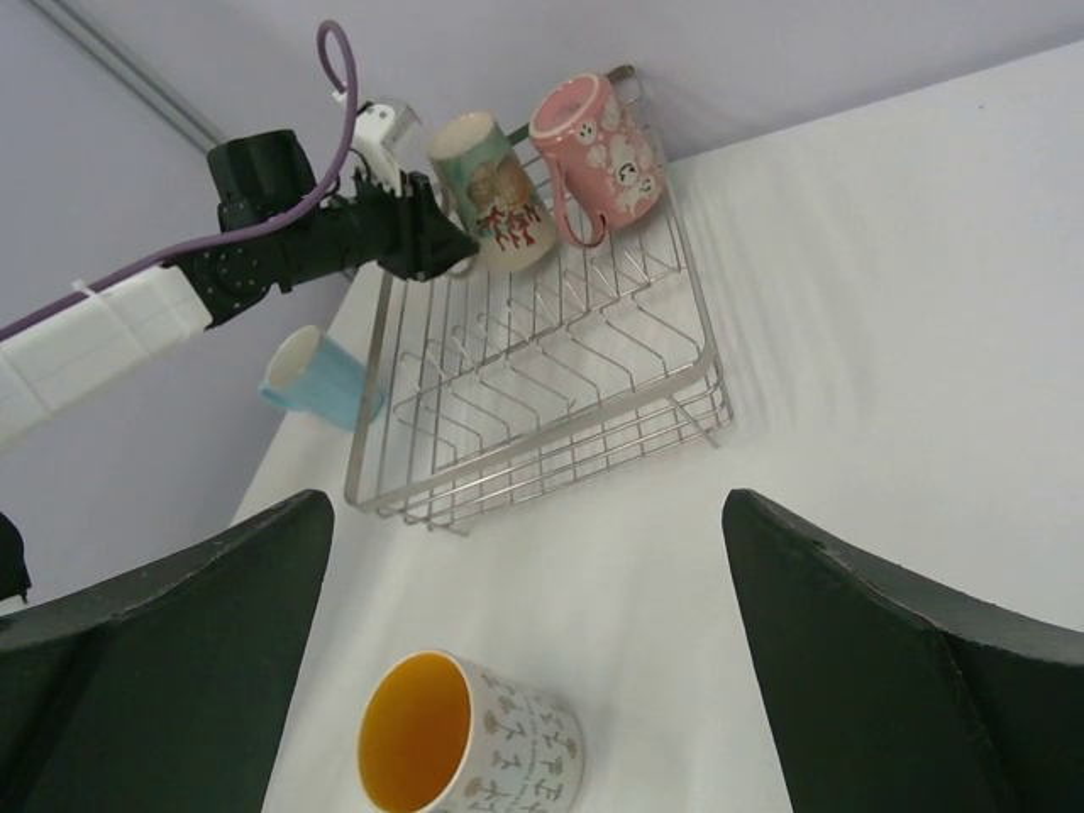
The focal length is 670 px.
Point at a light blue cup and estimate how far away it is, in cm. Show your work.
Pixel: (314, 376)
Edges: (305, 411), (329, 338)
Size in the image = √((329 - 305)² + (411 - 338)²) = 77 px
True size ≈ 8.3 cm
Distance = focal length · true size / size in the image = 670 · 8.3 / 77 = 72.2 cm
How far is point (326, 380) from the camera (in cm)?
70.2
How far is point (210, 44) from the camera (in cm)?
75.2
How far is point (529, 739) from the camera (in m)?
0.38
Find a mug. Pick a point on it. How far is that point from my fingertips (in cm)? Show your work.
Where the fingertips would meet: at (525, 502), depth ≈ 14.9 cm
Mug: at (483, 727), depth ≈ 34.7 cm
Forward = object depth - fingertip depth = 34.7 - 14.9 = 19.8 cm
Right of the fingertips ≈ -2.7 cm
Down from the fingertips ≈ 14.5 cm
Total distance = √(forward² + right² + down²) = √(19.8² + (-2.7)² + 14.5²) = 24.7 cm
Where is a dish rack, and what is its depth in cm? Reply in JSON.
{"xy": [547, 376], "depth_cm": 62.7}
